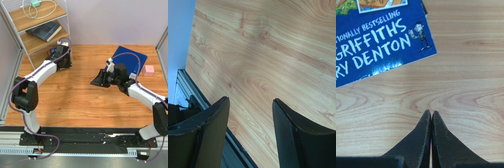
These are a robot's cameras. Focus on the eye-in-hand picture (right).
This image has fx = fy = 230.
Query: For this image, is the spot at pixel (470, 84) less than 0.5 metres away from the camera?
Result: Yes
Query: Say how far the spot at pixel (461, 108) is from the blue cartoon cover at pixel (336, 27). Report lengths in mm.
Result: The distance is about 162 millimetres.
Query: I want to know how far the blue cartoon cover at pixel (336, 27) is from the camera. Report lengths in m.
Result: 0.181 metres.
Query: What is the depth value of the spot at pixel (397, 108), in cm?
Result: The camera is 26.5 centimetres from the spot at pixel (397, 108).
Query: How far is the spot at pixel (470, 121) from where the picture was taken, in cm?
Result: 27.3 centimetres, roughly.
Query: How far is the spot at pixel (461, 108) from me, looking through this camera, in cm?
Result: It's about 27.1 centimetres away.
